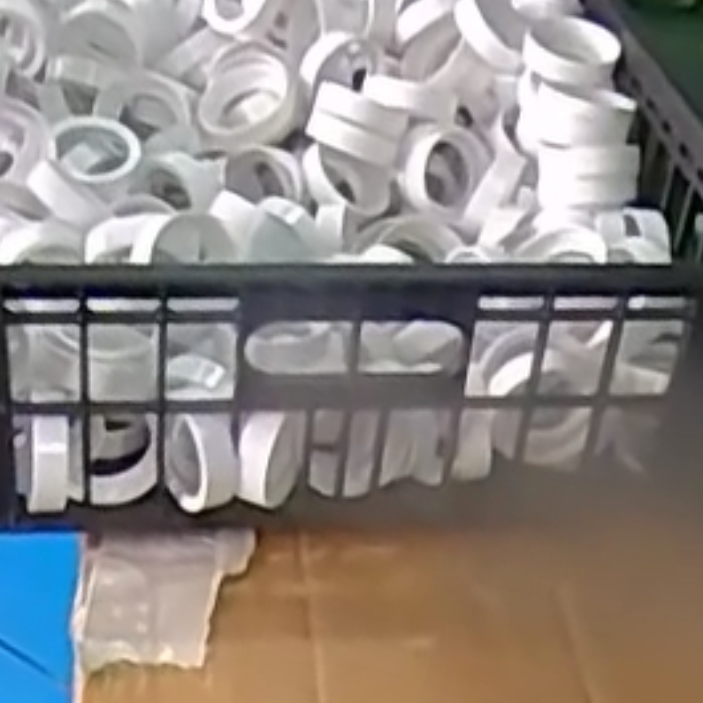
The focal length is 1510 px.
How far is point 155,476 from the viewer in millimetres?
660

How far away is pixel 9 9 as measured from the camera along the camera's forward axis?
895mm

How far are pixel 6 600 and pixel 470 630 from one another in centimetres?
126.7

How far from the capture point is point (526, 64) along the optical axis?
0.842 meters

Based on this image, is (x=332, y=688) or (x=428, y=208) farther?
(x=428, y=208)

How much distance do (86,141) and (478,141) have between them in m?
0.219

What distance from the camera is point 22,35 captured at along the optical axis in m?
0.897

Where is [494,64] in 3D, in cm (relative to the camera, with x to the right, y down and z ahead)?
(7.9, -15.9, 84.7)

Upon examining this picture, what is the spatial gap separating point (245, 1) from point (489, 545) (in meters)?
0.384

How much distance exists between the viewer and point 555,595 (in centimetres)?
64.0

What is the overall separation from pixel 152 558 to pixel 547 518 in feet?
0.597

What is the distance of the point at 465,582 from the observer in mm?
650

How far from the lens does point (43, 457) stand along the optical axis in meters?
0.631

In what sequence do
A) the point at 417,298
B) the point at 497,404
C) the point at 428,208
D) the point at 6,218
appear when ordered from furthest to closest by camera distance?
the point at 428,208 → the point at 6,218 → the point at 497,404 → the point at 417,298

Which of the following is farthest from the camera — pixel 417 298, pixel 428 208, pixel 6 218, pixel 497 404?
pixel 428 208

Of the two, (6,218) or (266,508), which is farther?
(6,218)

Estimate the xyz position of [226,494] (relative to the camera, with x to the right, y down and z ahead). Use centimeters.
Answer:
(-5.4, 6.2, 64.5)

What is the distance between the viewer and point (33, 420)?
622mm

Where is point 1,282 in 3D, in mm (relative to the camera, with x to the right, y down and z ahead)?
(-134, -26, 575)

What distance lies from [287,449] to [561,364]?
0.126 m

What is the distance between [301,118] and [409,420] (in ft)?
0.926

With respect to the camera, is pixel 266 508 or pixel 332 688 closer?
pixel 332 688

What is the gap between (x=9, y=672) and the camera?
1.646m
